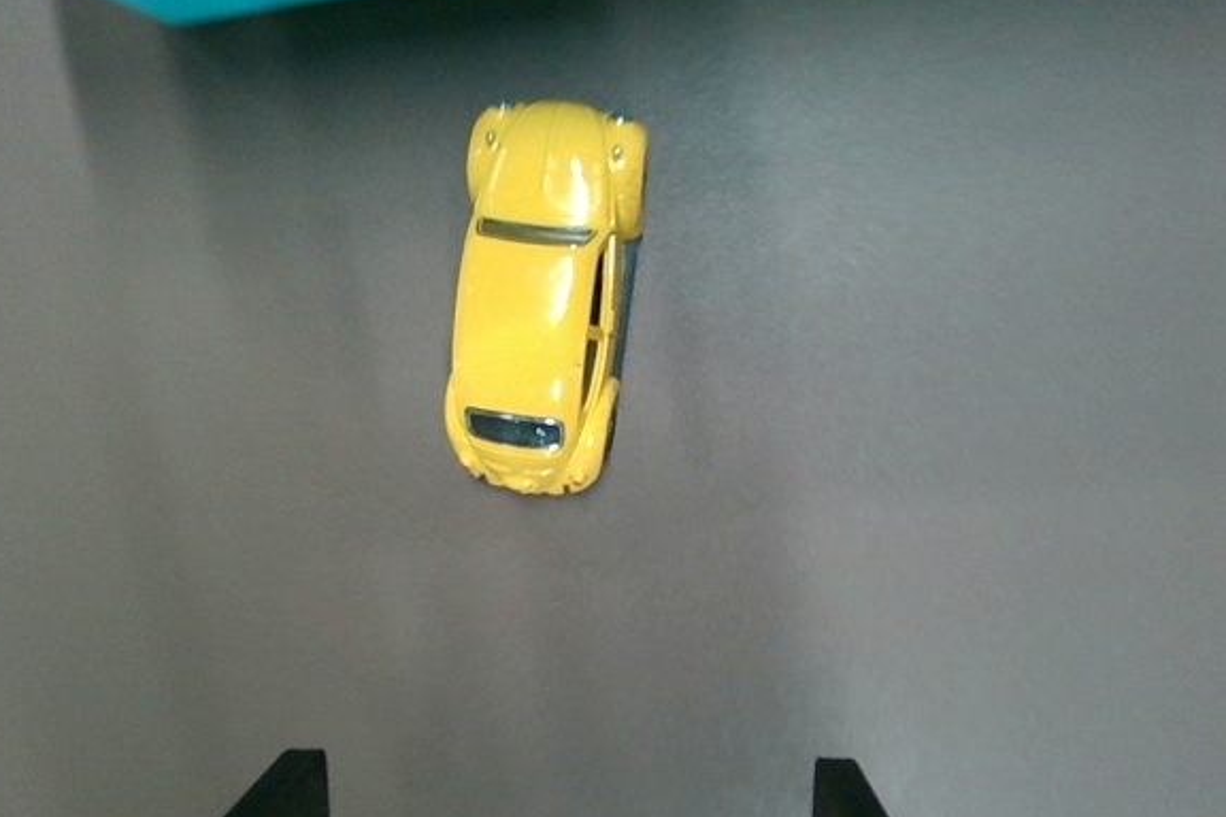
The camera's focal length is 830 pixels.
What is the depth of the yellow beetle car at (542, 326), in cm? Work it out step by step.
True size ≈ 10.4 cm
Opposite edges: (527, 493), (563, 103)
Apparent size = sqrt((563 - 527)^2 + (493 - 103)^2) = 392 px
Depth = focal length * true size / apparent size = 830 * 10.4 / 392 = 22.0 cm
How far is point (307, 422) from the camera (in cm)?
25.2
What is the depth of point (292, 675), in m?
0.27
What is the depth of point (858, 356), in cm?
23.5
